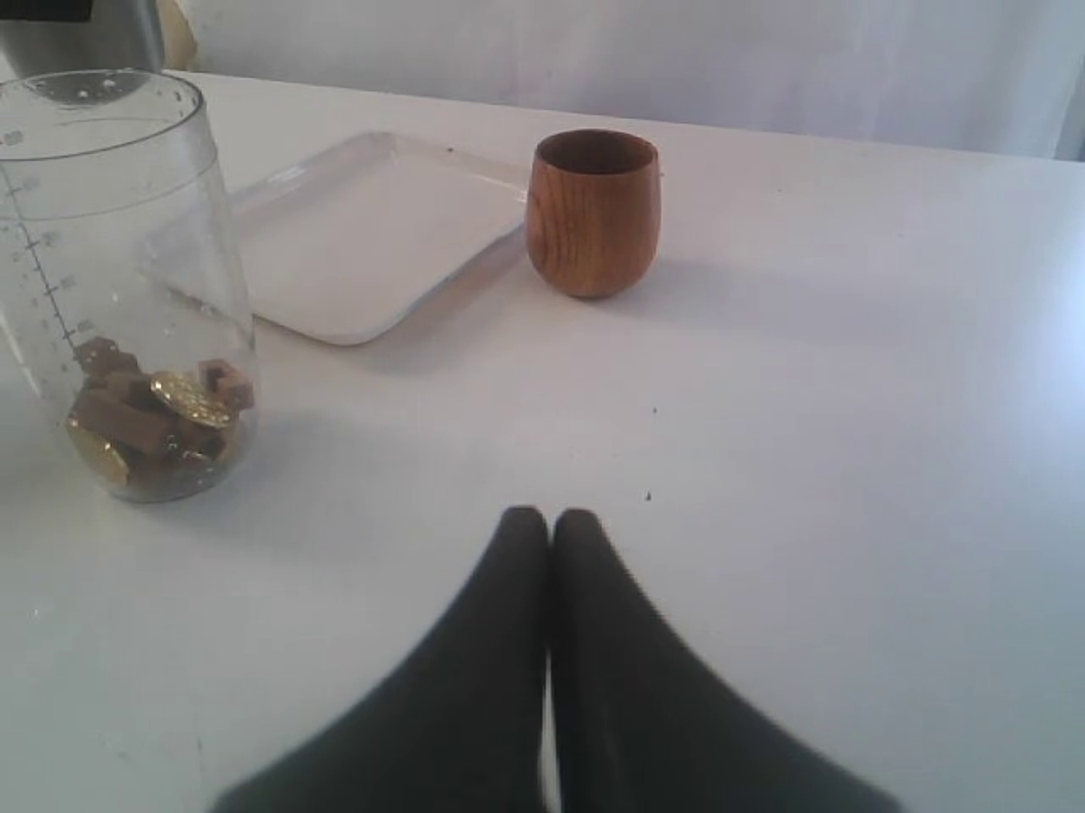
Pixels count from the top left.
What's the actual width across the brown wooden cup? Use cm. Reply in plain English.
I'd put it at 7.3 cm.

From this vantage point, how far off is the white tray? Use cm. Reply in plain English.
That's 52.3 cm.

